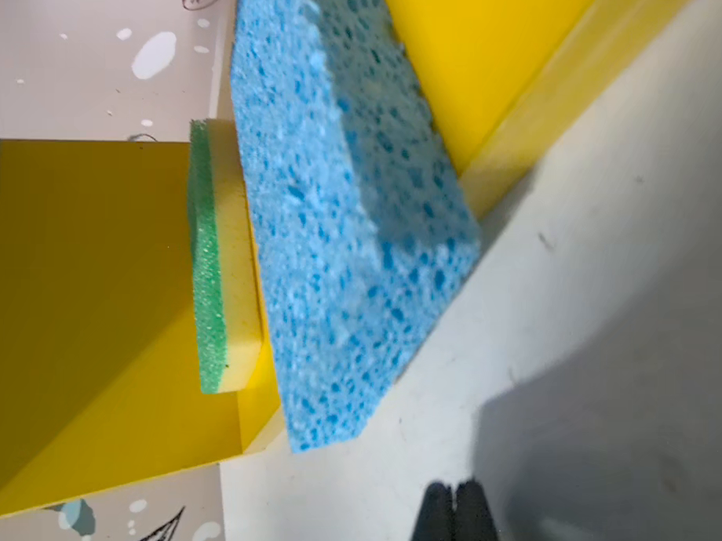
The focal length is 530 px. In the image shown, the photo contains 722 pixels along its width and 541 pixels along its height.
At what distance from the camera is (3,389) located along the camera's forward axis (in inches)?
12.38

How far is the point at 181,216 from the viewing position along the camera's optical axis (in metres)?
0.37

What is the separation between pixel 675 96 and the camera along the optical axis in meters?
0.05

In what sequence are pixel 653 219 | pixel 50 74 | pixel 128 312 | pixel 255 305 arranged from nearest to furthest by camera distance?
1. pixel 653 219
2. pixel 255 305
3. pixel 128 312
4. pixel 50 74

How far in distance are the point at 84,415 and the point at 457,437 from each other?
0.27 metres

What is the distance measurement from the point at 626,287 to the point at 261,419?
227 mm

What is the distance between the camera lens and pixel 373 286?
7.6 cm

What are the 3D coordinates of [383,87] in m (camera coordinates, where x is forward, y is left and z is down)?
(0.084, -0.004, -0.028)

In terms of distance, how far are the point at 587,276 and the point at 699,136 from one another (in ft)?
0.08

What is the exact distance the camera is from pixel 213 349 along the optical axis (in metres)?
0.25

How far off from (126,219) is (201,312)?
4.82 inches

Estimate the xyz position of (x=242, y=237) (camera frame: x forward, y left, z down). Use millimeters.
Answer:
(258, 52, -15)

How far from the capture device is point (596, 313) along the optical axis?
70 millimetres

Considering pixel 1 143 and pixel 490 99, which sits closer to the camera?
pixel 490 99

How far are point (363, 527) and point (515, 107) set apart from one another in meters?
0.14

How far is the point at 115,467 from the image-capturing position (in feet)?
1.03

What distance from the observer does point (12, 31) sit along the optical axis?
480 millimetres

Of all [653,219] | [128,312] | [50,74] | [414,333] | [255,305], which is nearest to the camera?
[653,219]

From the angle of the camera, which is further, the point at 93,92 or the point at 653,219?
the point at 93,92

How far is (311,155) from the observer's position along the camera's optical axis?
0.314ft

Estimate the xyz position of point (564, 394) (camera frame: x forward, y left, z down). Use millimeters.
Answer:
(78, -31, 17)

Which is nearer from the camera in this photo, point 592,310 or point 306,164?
point 592,310

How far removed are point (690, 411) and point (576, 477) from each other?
0.03m
